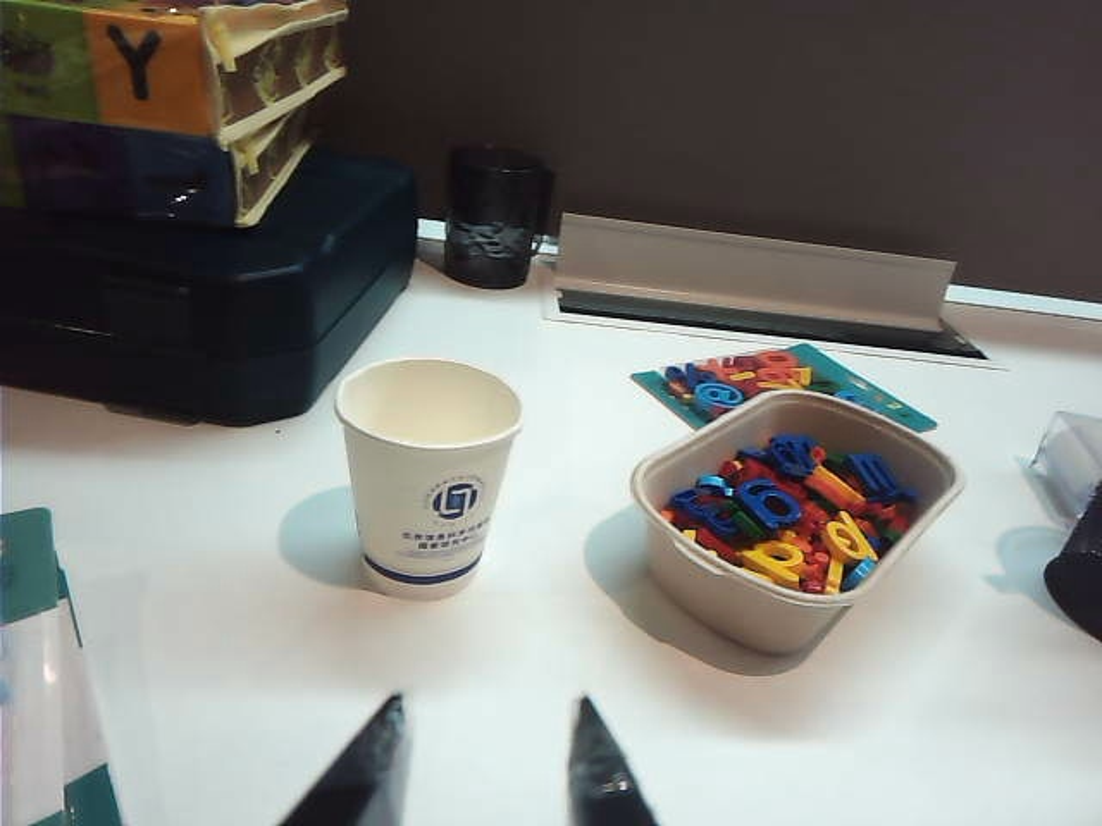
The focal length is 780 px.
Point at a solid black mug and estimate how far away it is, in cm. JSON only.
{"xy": [495, 217], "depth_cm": 62.8}
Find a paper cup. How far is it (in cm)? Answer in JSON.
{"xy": [433, 474], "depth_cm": 29.3}
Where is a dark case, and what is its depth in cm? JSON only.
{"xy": [207, 293], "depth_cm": 38.7}
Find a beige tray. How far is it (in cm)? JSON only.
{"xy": [675, 553], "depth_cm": 33.0}
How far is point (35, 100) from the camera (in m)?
0.374
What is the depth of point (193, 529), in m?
0.354
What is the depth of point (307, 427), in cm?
43.7
